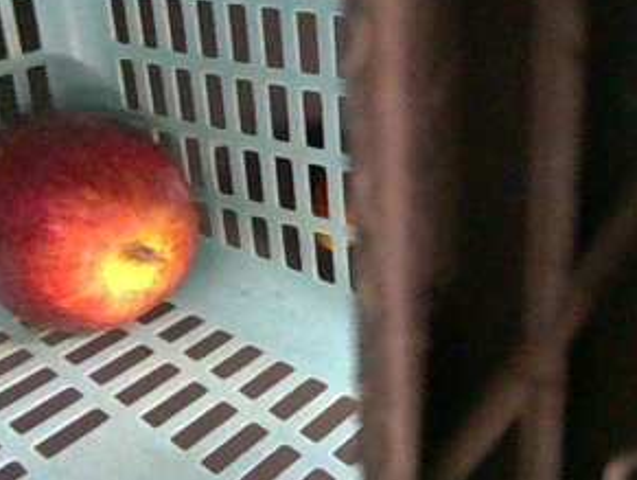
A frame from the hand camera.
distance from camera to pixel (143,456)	28.5 cm.
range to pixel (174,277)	31.8 cm.
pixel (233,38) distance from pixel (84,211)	7.4 cm.
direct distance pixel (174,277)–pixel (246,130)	5.7 cm.
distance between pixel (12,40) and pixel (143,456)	15.3 cm.
